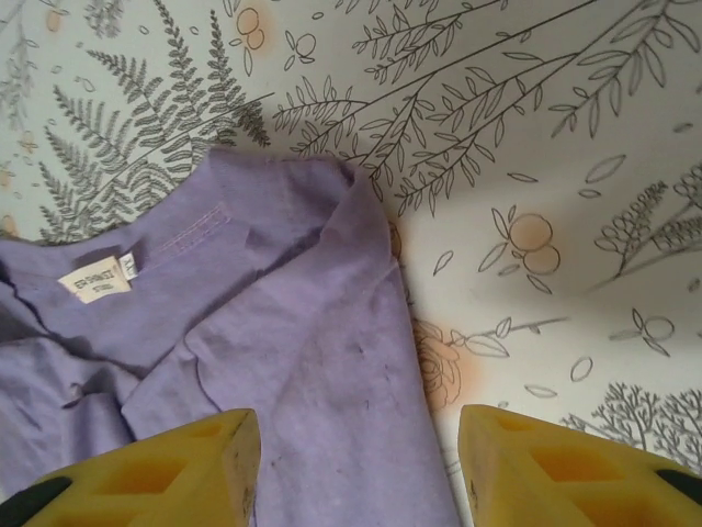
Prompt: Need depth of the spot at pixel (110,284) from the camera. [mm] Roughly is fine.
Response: About 191 mm

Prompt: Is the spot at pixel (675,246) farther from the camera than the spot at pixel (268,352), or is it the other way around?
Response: The spot at pixel (268,352)

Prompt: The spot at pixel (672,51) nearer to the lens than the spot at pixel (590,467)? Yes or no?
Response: No

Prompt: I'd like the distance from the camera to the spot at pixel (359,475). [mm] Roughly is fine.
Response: About 148 mm

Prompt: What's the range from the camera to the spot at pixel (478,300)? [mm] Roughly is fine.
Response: About 119 mm

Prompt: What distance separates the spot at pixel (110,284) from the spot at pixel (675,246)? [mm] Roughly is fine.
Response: About 206 mm

